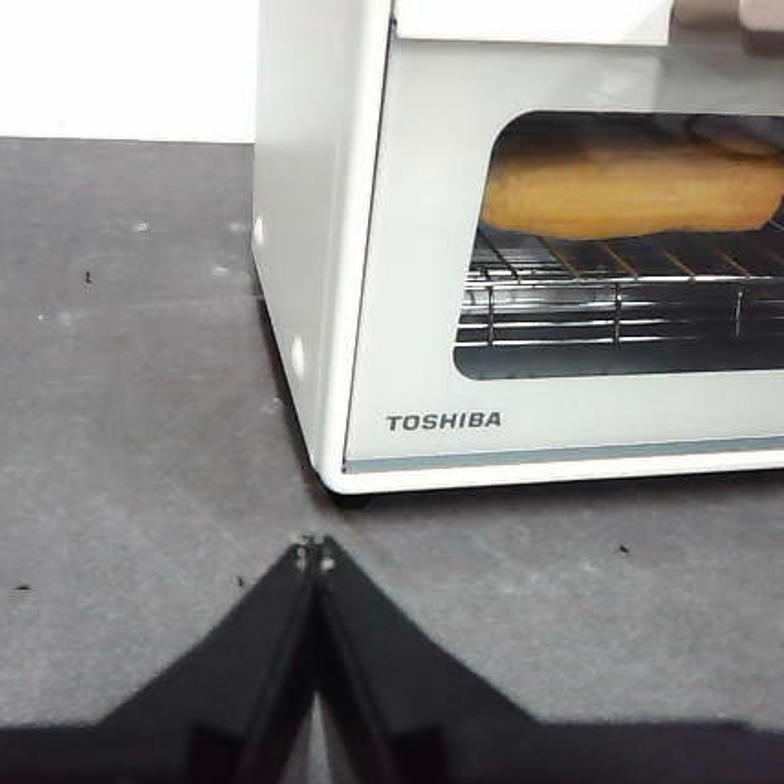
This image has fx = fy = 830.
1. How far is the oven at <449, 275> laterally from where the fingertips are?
4.0 cm right, more or less.
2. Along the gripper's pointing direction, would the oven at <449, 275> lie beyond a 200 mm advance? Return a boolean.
False
